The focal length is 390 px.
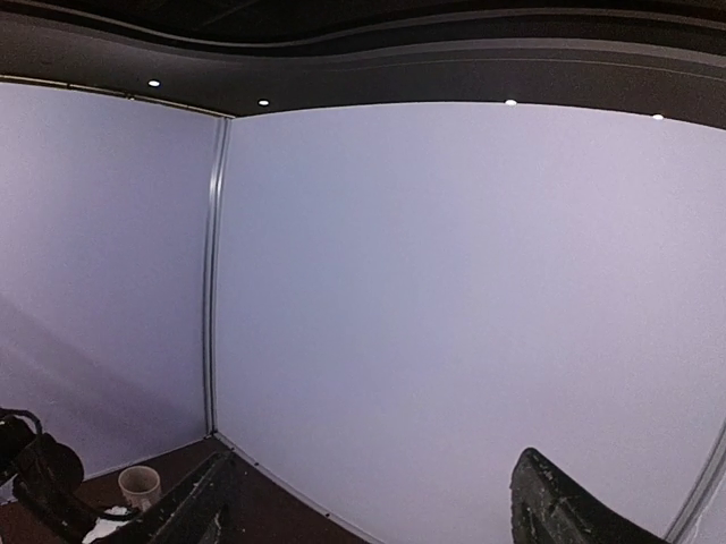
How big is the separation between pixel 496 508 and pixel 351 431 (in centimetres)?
34.3

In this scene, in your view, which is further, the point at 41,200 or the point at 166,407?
the point at 166,407

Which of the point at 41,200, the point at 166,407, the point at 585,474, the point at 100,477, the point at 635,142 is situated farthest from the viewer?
the point at 166,407

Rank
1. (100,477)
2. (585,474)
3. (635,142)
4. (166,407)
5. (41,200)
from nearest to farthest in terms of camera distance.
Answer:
(635,142) → (585,474) → (41,200) → (100,477) → (166,407)

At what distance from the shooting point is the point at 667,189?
42.9cm

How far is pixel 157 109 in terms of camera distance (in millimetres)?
776

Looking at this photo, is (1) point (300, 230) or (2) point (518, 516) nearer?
(2) point (518, 516)

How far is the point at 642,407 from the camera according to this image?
455 millimetres

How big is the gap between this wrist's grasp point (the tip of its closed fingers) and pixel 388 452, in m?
0.705

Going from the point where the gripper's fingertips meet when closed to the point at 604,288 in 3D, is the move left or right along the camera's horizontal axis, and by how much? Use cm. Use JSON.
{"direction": "right", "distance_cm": 34.5}

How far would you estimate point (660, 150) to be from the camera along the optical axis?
430 mm

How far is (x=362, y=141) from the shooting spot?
729 millimetres

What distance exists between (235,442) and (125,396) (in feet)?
1.176

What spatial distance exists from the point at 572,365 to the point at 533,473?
0.532m

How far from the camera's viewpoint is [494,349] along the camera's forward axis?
1.962ft

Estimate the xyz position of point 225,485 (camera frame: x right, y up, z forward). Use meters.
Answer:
(-0.036, -0.055, 0.082)

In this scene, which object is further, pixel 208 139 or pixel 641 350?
pixel 208 139

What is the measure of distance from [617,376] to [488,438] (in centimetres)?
24.6

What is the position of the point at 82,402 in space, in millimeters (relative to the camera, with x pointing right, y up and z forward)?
(-722, -336, 743)

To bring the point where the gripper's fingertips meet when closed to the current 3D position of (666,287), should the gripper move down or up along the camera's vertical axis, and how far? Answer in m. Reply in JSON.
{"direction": "up", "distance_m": 0.029}

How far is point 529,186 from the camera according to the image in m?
0.555

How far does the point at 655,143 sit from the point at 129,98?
103.3cm

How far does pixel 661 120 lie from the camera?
1.390 ft

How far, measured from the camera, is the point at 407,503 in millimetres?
697

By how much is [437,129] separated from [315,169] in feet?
0.939

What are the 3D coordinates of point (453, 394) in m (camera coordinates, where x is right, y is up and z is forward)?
(0.148, -0.220, 0.641)

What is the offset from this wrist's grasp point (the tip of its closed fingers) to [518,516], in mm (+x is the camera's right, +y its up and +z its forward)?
(39, -12, -9)
